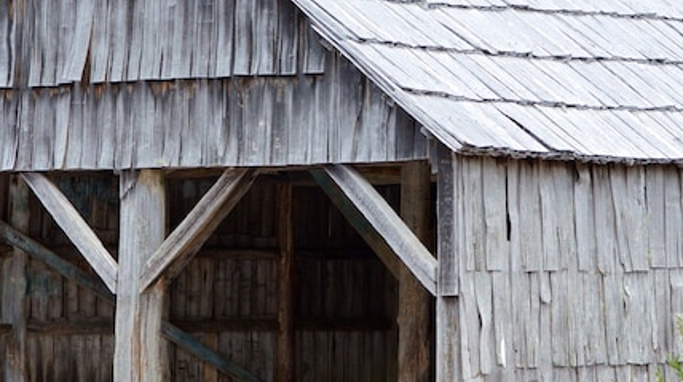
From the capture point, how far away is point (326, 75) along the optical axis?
38.7 ft

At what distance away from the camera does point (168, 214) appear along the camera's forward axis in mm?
16415

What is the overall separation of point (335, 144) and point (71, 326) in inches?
180

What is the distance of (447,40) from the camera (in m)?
12.2

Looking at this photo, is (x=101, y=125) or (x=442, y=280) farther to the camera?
(x=101, y=125)

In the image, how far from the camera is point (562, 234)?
11.6 meters

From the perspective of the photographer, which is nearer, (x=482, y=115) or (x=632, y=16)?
(x=482, y=115)

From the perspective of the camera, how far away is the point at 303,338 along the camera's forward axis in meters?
16.8

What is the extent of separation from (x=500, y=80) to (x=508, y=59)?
44 cm

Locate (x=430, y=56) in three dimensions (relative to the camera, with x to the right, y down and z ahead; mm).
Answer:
(552, -835, 11833)

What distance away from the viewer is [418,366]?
45.7ft

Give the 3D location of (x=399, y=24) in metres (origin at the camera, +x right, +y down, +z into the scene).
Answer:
(0.37, -1.06, 12.13)

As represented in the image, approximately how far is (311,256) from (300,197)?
563 mm

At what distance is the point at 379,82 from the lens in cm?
1106

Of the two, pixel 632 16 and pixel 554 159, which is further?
pixel 632 16

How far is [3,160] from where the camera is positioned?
44.9ft

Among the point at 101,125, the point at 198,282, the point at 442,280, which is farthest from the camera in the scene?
the point at 198,282

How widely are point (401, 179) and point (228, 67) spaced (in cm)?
216

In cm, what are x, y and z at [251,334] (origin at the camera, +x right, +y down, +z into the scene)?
(-78, 125, 1651)

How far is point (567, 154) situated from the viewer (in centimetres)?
1123

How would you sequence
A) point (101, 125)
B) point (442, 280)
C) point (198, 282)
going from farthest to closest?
point (198, 282) → point (101, 125) → point (442, 280)

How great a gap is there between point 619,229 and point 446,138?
5.80 feet

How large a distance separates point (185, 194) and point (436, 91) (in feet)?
19.3
